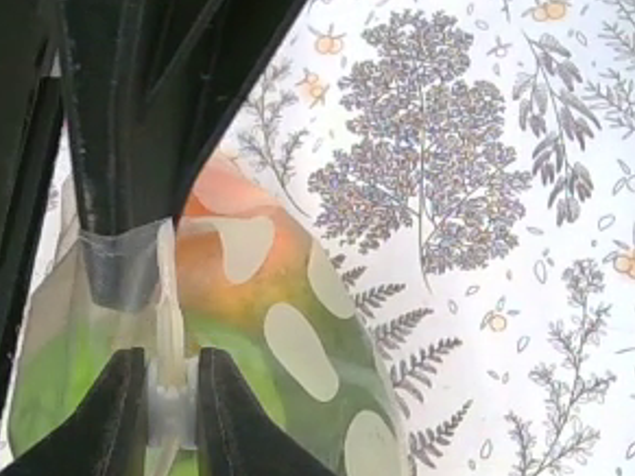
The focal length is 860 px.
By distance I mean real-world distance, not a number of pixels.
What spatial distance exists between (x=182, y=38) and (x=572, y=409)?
0.30 m

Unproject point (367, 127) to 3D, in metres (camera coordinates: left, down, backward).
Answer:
(-0.025, -0.058, -0.461)

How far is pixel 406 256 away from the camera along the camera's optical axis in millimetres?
430

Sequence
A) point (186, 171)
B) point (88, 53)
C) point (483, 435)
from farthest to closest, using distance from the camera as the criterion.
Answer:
point (483, 435) > point (186, 171) > point (88, 53)

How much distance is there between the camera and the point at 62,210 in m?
0.46

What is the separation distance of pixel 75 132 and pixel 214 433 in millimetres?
59

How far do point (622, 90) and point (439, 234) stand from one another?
116 mm

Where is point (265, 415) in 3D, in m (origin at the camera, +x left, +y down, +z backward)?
(0.007, 0.022, -0.108)

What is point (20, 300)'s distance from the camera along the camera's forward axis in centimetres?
44.9

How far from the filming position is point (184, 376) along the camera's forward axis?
0.14m

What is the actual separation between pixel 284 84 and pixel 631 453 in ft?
0.82

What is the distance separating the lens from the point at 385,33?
483 millimetres

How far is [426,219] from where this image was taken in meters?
0.44

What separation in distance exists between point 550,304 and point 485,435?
0.07 metres

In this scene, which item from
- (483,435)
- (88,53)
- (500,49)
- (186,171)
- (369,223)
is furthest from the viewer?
(500,49)

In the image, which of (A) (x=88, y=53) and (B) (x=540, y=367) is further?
(B) (x=540, y=367)

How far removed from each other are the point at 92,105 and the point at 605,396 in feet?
1.05

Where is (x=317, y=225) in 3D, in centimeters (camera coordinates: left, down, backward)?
(0.1, -0.6, -44.2)

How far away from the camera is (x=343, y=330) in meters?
0.27

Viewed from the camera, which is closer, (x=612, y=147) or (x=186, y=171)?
(x=186, y=171)

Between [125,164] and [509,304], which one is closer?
[125,164]

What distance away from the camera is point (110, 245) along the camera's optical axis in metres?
0.14

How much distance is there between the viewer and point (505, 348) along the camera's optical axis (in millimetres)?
407
